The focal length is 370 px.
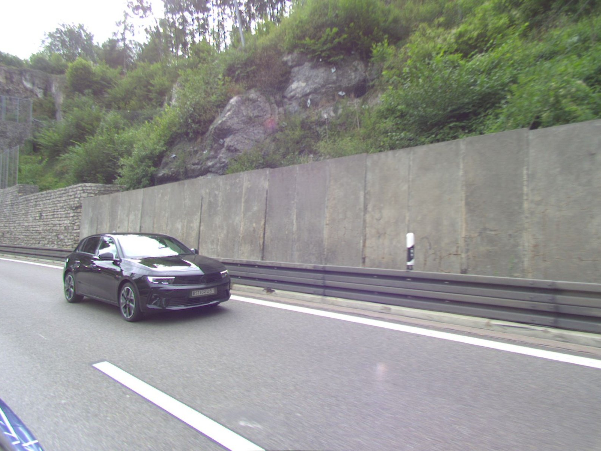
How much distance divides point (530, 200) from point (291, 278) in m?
4.73

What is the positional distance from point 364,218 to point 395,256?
1.04m

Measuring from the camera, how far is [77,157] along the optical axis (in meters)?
34.7

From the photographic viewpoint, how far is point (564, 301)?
5058 mm

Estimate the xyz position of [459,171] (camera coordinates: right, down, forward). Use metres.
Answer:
(2.84, -0.92, 6.69)

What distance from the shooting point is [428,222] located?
6.97 m

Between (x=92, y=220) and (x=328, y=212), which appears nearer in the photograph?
(x=328, y=212)

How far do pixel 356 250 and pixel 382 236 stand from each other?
68 centimetres

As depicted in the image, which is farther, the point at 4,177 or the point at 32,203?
the point at 4,177

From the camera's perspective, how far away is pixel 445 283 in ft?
20.4

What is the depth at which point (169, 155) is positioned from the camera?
17466 millimetres

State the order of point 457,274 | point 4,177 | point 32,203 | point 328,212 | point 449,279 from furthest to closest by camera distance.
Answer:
point 4,177, point 32,203, point 328,212, point 457,274, point 449,279

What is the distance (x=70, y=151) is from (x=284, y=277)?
4114 centimetres

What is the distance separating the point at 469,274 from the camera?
634 cm

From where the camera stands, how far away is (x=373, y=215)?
7781mm

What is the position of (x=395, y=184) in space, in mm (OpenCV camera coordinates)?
(1911, -800, 7518)

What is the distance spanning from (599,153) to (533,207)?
1.08 metres

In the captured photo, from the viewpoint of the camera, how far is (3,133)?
4263 cm

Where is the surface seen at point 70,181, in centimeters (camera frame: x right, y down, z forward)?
(-2055, -380, 3334)

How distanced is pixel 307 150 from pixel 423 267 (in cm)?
941

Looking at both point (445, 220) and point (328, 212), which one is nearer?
point (445, 220)

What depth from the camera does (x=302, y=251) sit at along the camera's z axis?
29.3ft

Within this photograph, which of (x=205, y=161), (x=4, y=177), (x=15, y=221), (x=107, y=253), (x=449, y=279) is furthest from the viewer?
(x=4, y=177)
